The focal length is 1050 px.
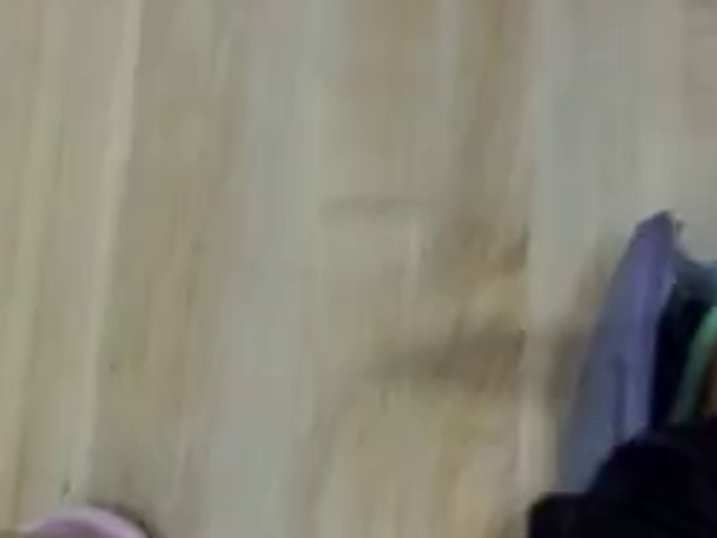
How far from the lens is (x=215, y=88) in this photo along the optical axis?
19.28 inches

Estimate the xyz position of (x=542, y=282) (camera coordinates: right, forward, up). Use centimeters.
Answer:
(7.5, 42.7, -0.5)

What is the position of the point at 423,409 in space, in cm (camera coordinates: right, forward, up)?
(2.7, 42.7, -5.7)

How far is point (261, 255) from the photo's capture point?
18.25 inches

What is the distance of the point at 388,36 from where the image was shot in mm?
473

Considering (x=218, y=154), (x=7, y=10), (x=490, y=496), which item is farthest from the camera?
(x=7, y=10)

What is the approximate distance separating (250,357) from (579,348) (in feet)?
0.457

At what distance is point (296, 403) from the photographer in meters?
0.443

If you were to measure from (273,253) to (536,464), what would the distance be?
145 millimetres

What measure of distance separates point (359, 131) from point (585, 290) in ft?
0.397

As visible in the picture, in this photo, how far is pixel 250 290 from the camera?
1.513ft

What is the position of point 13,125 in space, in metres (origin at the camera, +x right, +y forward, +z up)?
(-0.154, 0.513, 0.063)

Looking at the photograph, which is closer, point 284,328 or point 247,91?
point 284,328

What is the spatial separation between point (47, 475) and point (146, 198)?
0.127m

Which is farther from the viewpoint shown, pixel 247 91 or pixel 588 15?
pixel 247 91

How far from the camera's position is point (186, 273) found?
47.1cm

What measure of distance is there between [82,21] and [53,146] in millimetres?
60

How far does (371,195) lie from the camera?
45.7 centimetres

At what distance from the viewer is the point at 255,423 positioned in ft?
1.461

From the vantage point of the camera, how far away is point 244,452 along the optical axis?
1.455 feet

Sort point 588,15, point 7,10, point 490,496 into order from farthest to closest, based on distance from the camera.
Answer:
point 7,10 > point 588,15 > point 490,496

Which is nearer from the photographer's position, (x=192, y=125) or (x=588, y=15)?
(x=588, y=15)

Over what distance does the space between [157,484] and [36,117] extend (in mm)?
179
